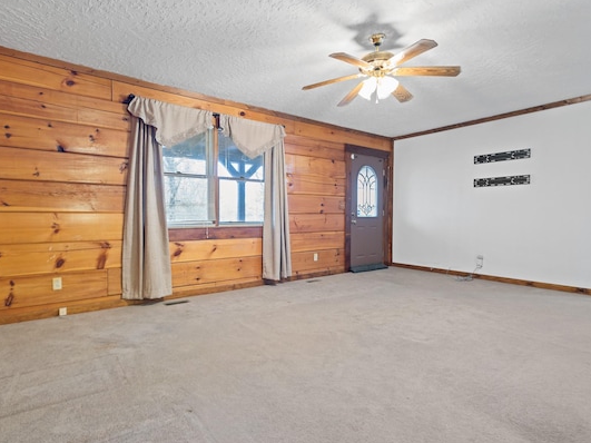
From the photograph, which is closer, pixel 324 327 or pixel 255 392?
pixel 255 392

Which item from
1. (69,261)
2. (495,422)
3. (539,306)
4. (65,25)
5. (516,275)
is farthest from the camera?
(516,275)

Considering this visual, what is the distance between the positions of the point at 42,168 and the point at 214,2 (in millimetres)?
2109

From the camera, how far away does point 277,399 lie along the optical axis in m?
1.72

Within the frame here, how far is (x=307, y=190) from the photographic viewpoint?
16.4 feet

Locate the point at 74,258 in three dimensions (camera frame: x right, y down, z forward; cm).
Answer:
(-211, 35, 307)

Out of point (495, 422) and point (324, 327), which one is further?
point (324, 327)

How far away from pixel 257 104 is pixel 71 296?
3014 mm

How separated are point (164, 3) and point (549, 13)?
268 centimetres

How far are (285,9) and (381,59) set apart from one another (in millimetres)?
879

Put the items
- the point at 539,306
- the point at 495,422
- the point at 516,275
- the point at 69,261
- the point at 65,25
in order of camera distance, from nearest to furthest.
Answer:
1. the point at 495,422
2. the point at 65,25
3. the point at 69,261
4. the point at 539,306
5. the point at 516,275

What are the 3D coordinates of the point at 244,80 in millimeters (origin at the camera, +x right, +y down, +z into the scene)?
(-550, -1490, 3522)

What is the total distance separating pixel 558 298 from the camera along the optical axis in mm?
3950

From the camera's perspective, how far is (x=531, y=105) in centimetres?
450

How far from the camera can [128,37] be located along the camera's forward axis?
2.61 m

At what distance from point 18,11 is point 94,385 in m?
2.57

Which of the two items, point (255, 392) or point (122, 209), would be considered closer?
point (255, 392)

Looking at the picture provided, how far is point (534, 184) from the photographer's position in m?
4.60

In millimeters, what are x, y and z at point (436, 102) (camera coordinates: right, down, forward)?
(1775, -1498, 4336)

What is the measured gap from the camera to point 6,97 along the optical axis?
2.74 meters

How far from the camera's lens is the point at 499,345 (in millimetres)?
2500

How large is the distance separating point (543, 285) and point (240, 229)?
399 cm

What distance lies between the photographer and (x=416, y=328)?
9.29ft
